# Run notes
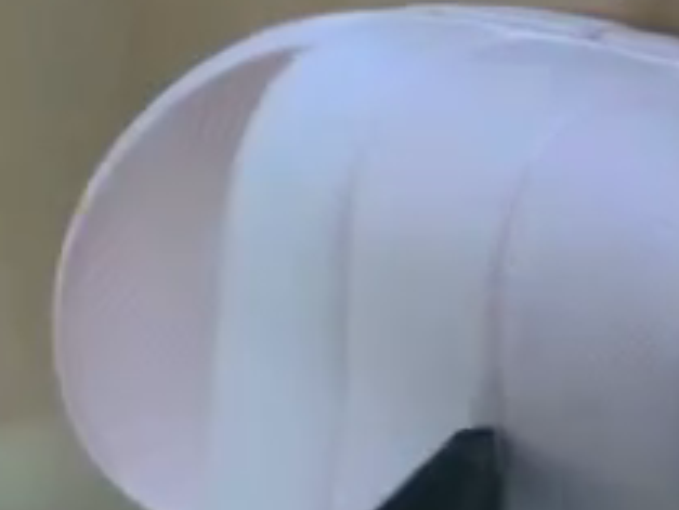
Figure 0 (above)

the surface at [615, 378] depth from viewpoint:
9 cm
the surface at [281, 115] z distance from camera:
12 cm
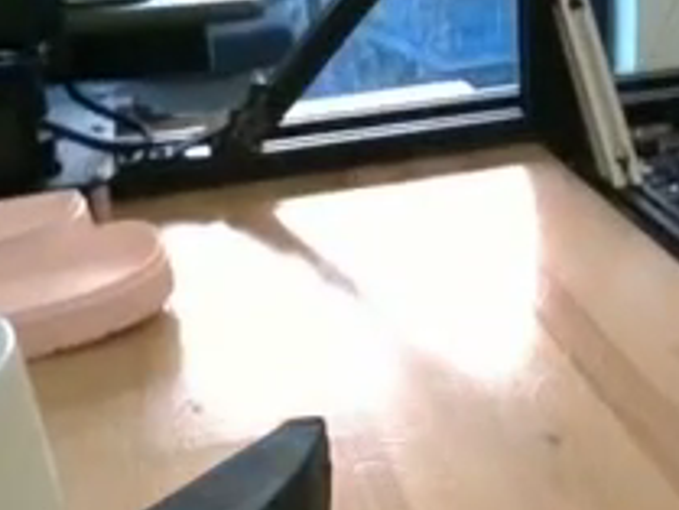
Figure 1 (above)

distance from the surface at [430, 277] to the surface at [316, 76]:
27 cm
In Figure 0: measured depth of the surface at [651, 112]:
10 cm
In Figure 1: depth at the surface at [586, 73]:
69 cm
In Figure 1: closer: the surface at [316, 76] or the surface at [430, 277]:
the surface at [430, 277]
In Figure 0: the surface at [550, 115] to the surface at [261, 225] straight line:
4 cm
